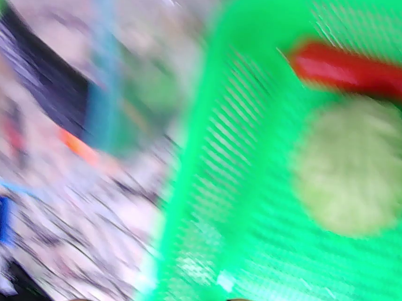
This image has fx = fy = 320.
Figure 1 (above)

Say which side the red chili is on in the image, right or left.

Right.

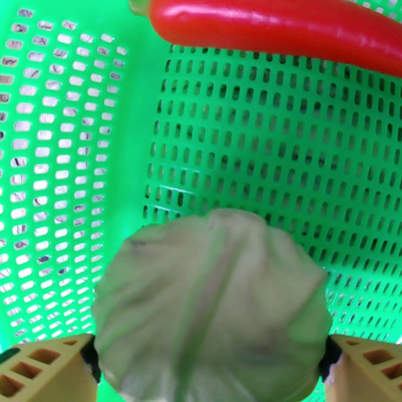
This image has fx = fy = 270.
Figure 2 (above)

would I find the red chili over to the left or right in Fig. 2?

Right.

